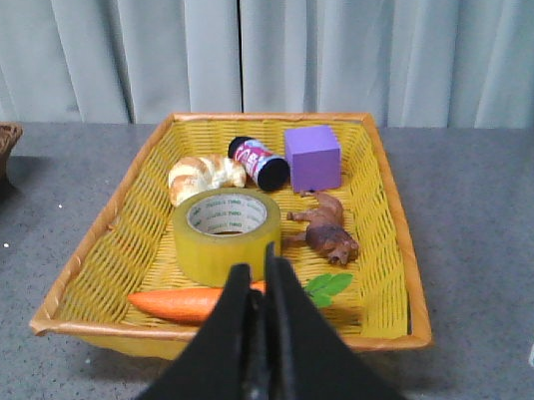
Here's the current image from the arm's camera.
[request] need width of the dark bottle at pixel (266,167)
A) 38 mm
B) 79 mm
[reply] A
[request] The brown toy animal at pixel (325,235) is how far from the camera?
A) 493 mm
B) 291 mm
[reply] A
[request] The dark bottle at pixel (266,167) — depth?
A) 595 mm
B) 273 mm
[reply] A
[request] how far away is the purple cube at pixel (313,151) from the dark bottle at pixel (266,167)
A) 14 mm
B) 61 mm
C) 29 mm
D) 128 mm
[reply] B
[request] closer one? the orange carrot at pixel (183,305) / the yellow basket at pixel (126,255)
A) the yellow basket
B) the orange carrot
[reply] B
[request] What is the length of the dark bottle at pixel (266,167) at its widest or tallest, whichever is longer?
A) 22 mm
B) 90 mm
C) 45 mm
[reply] B
